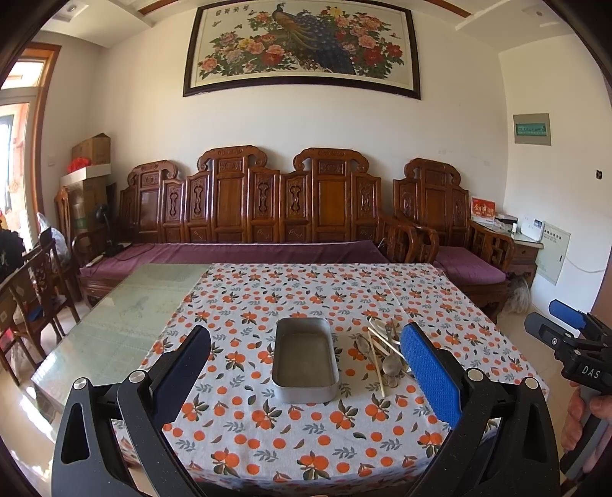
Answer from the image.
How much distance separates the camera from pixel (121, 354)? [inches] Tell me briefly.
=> I'd estimate 17.0 inches.
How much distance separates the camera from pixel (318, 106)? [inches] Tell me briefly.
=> I'd estimate 55.4 inches.
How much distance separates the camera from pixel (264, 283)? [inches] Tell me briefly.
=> I'd estimate 32.3 inches.
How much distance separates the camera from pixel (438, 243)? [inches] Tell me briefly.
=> I'd estimate 41.3 inches.
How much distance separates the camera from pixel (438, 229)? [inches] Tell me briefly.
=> I'd estimate 62.7 inches.
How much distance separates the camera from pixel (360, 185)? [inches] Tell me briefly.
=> I'd estimate 60.9 inches.
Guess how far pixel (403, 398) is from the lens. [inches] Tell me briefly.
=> It's 14.9 inches away.
